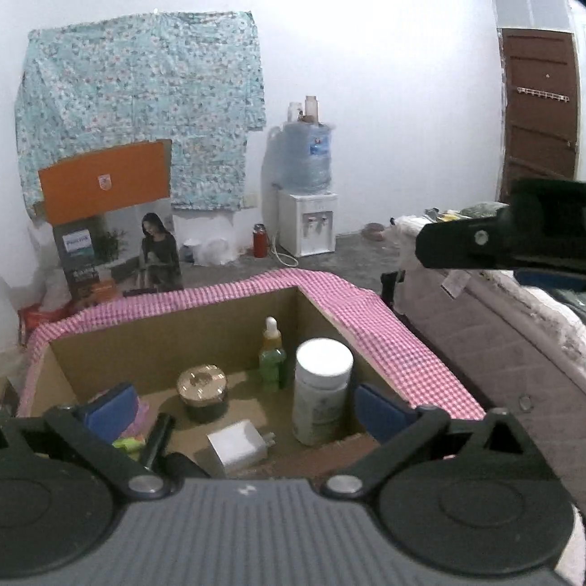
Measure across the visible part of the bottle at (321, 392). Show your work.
Actual size: about 5.0 cm
Edges: (293, 390), (347, 394)
Size in pixels = sqrt((347 - 293)^2 + (394 - 390)^2) = 54 px
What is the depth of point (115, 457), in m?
0.068
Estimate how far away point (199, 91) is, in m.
1.544
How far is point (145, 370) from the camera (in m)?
0.380
